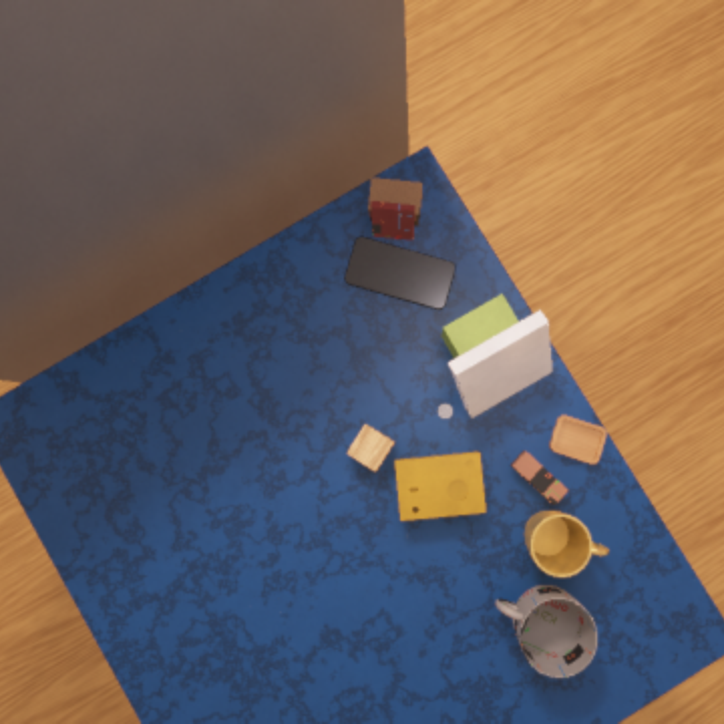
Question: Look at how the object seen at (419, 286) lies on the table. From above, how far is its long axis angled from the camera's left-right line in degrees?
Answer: 16°

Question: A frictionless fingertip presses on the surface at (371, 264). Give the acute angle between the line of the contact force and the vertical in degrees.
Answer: 0°

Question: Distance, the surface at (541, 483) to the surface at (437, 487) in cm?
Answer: 14.6 centimetres

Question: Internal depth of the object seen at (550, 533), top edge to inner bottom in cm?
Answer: 10.2 centimetres

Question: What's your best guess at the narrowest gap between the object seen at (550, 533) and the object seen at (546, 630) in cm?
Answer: 2.9 centimetres

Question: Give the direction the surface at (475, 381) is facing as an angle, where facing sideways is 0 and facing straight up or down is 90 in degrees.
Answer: 23°

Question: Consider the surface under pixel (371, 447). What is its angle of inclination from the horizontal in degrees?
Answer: 1°

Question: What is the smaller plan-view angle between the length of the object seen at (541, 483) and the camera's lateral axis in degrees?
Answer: 43°

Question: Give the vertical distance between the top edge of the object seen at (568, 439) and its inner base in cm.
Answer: 0.8 centimetres

